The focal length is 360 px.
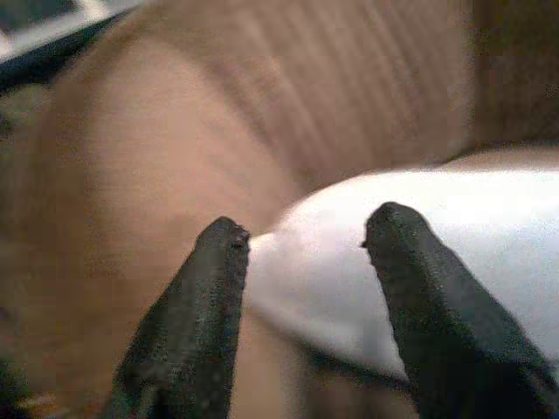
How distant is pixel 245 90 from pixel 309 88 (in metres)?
0.082

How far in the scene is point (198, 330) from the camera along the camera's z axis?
2.41 inches

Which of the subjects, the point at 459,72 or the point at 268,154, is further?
the point at 459,72

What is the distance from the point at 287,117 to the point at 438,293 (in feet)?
1.237

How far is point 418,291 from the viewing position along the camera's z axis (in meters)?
0.070

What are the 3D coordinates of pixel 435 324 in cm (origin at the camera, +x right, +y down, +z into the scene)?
(2.8, 2.1, 6.5)

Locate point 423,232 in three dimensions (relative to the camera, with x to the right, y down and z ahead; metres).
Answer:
(0.032, 0.005, 0.081)

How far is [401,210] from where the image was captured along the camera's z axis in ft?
0.300

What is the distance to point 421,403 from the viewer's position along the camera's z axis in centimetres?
7.2

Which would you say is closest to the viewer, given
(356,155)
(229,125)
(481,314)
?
(481,314)

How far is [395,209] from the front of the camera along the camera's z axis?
0.091 m

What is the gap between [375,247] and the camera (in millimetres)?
98

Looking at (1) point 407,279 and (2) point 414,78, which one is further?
(2) point 414,78

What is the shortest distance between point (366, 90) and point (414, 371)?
43.3cm

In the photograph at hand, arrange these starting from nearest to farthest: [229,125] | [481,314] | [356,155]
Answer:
[481,314]
[229,125]
[356,155]

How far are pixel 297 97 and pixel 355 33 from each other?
110mm

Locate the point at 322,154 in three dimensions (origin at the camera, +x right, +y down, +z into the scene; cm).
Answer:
(5.1, -6.9, 45.0)

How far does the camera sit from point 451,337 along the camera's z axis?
2.41 inches

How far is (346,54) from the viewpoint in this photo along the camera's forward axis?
1.425 ft

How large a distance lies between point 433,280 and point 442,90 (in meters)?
0.515

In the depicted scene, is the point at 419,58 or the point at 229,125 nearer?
the point at 229,125

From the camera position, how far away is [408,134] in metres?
0.506
